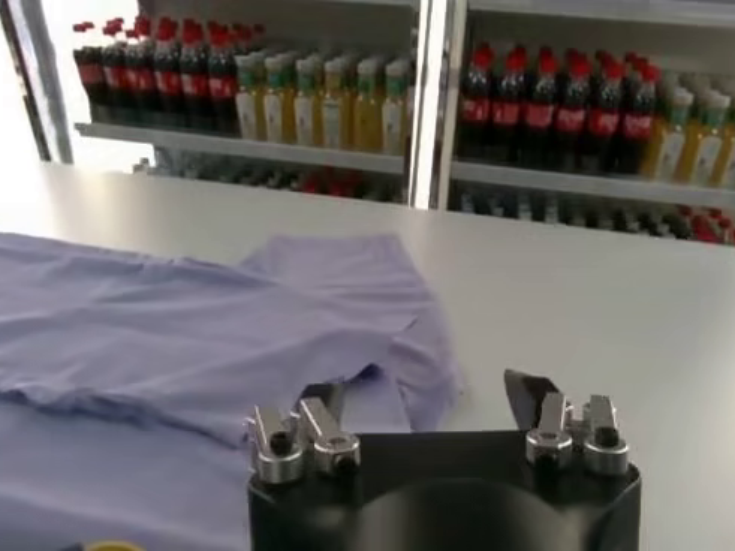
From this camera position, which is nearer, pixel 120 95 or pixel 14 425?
pixel 14 425

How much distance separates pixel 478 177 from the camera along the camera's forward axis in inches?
44.82

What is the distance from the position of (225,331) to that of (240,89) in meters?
0.984

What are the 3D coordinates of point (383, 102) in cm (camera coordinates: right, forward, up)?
(4.1, 116.0, 40.1)

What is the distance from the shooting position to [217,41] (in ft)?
4.016

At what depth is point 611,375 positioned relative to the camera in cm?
36.9

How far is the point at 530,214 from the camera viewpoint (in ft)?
4.068

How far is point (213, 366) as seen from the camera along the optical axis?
353 millimetres

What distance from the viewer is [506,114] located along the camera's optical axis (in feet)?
3.558

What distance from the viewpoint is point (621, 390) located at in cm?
35.3

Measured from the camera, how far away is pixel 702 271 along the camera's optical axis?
0.522 metres

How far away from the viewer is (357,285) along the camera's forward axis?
46.9 cm

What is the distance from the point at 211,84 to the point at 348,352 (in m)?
1.074

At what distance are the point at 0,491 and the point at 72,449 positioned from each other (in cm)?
3.7

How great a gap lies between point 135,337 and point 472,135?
920mm

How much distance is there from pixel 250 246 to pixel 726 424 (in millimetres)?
464

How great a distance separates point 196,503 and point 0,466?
4.53 inches

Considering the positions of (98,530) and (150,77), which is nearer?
(98,530)

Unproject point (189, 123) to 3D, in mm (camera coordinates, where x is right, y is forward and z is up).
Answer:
(-449, 1315, 386)

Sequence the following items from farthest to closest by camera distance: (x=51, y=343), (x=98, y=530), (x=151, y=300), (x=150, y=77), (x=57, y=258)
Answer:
(x=150, y=77) > (x=57, y=258) > (x=151, y=300) > (x=51, y=343) > (x=98, y=530)

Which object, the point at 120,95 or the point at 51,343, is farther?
the point at 120,95

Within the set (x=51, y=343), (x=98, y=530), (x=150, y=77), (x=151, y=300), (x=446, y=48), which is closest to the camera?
(x=98, y=530)

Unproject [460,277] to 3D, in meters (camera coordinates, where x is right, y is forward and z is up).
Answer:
(0.096, 0.502, -0.002)
